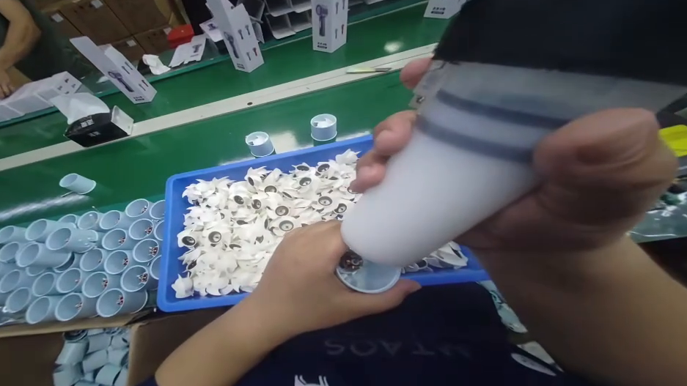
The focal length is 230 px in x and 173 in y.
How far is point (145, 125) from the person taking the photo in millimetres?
559

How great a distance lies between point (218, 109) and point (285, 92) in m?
0.20

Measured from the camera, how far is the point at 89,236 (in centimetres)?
29.8

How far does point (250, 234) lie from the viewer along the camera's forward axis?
12.79 inches

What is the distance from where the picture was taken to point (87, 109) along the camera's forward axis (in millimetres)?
439

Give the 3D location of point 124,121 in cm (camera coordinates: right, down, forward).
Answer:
(-64.1, -29.4, 53.0)

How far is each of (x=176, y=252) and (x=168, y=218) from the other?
7.9 cm

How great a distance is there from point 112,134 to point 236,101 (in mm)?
402

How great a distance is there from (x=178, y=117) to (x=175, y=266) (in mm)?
568

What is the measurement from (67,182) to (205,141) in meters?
0.40

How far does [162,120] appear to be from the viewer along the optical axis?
0.56 m

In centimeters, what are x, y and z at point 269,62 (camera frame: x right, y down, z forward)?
(-25.4, -61.3, 77.9)

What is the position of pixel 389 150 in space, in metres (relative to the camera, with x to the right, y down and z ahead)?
(0.019, -0.026, 0.118)

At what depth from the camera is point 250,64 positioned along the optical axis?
0.68 metres

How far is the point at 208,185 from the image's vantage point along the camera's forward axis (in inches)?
14.80

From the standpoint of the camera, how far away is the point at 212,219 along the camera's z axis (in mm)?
348

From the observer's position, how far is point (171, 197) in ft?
1.14
